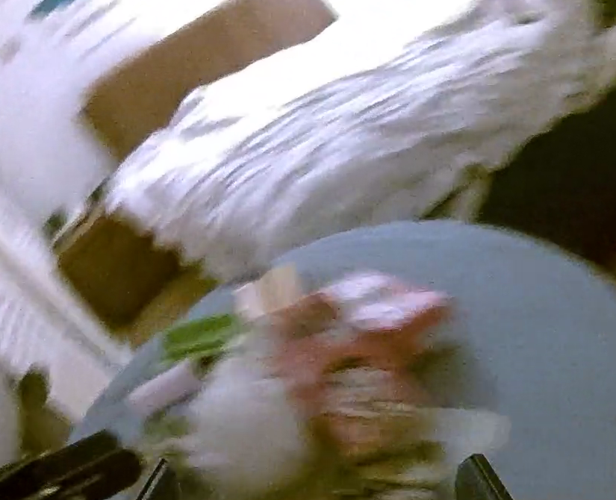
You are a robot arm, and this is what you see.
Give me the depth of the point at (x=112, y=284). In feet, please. 6.8
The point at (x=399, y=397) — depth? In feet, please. 0.8
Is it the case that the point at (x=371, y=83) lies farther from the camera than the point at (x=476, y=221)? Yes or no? yes
